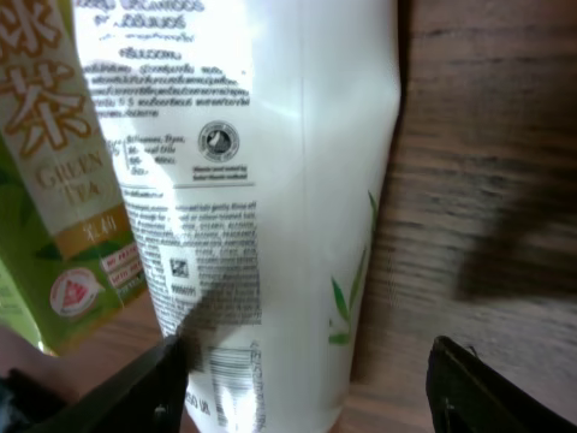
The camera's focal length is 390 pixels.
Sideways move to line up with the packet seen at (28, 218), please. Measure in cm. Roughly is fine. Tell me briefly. Just about 8cm to the left.
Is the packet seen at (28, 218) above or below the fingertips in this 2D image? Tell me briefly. In the 2D image, the packet seen at (28, 218) is above the fingertips.
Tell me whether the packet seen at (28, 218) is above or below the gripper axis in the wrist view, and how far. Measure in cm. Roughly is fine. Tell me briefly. The packet seen at (28, 218) is 3cm up.
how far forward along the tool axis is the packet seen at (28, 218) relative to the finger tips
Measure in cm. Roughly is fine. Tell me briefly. Around 2cm forward.
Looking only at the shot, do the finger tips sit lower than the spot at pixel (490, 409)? No.
